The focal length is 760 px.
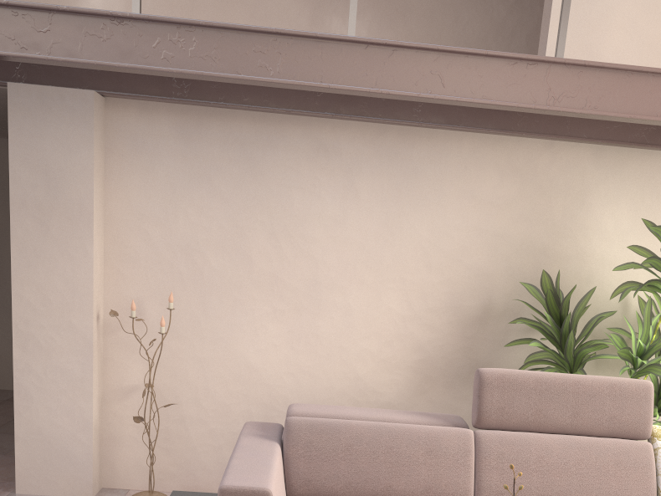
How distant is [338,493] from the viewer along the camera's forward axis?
2.95 m

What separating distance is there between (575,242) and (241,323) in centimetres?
182

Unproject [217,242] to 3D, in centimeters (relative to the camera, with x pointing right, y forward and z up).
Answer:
(-59, 407, 2)

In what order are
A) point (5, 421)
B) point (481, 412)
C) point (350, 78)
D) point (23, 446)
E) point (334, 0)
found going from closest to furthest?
point (481, 412)
point (350, 78)
point (23, 446)
point (5, 421)
point (334, 0)

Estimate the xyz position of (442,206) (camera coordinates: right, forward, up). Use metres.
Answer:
(0.58, 4.09, 0.21)

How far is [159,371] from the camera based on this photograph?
4.07m

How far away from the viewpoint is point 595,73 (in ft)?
11.1

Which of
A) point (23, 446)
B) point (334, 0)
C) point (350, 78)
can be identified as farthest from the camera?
point (334, 0)

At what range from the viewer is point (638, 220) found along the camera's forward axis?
411cm

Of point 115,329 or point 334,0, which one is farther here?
point 334,0

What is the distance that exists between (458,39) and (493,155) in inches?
81.5

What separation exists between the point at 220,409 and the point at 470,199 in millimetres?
1734

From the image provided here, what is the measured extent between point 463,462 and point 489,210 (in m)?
1.53

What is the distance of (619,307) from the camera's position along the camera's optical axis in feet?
13.5

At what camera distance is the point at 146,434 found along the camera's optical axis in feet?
13.3

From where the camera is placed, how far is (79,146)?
12.7ft

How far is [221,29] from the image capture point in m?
3.37

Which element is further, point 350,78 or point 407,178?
point 407,178

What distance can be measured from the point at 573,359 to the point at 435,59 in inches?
60.2

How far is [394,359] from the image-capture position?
409cm

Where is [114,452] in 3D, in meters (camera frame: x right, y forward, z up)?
(-1.19, 4.06, -1.10)

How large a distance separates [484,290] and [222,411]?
1.56 m

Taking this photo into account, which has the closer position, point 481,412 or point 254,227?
point 481,412
